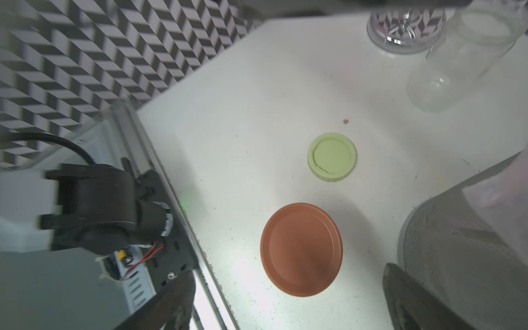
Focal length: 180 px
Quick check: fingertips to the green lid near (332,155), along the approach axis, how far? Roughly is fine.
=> 24 cm.
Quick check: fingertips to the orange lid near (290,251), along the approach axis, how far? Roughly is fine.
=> 7 cm.
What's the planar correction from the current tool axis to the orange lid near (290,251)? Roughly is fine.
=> Right by 1 cm; down by 7 cm.
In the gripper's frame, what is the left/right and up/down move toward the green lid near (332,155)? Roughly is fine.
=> Right by 9 cm; down by 3 cm.
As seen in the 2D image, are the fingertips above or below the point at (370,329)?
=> Above.
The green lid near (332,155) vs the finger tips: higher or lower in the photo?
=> Higher.
